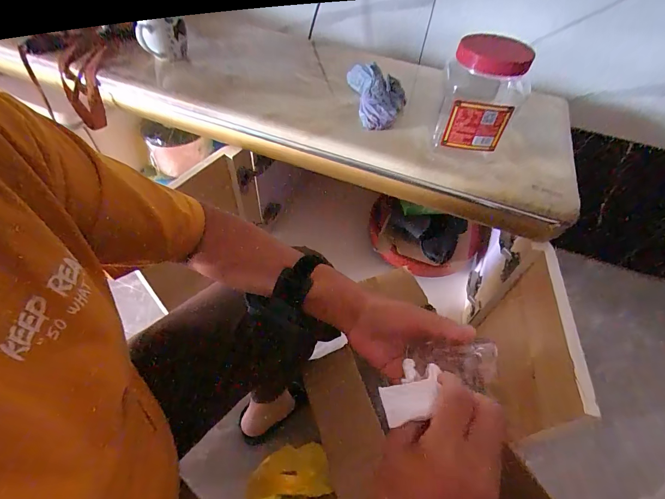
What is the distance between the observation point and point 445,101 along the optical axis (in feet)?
1.643

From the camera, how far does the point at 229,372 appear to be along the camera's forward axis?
1.642 ft

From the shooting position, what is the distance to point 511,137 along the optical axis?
60.1 cm

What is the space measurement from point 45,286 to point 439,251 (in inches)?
27.62

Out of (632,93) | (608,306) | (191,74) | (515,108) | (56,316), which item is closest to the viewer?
(56,316)

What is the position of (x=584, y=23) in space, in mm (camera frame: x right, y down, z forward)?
(657, -589, 858)

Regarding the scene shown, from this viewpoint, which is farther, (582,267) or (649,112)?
(582,267)

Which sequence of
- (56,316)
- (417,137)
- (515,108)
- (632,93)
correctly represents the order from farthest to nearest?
1. (632,93)
2. (417,137)
3. (515,108)
4. (56,316)

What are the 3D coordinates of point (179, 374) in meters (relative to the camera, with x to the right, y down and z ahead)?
(-0.225, 0.184, 0.485)

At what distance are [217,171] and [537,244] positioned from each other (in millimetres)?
610

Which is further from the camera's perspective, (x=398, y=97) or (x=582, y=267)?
(x=582, y=267)

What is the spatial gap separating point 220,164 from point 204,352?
0.372m

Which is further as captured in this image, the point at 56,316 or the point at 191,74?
the point at 191,74

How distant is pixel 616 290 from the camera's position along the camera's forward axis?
3.438 feet

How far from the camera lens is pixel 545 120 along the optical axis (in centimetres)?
63.5

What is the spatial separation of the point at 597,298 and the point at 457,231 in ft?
2.098

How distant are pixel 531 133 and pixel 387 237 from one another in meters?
0.350

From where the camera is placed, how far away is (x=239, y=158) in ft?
2.188

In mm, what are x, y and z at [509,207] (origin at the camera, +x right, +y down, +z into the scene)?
(272, -64, 504)

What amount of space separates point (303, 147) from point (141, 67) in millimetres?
439

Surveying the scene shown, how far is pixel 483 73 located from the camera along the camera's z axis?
1.533ft

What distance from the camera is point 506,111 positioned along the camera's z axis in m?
0.467

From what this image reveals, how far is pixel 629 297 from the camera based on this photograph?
1.039m
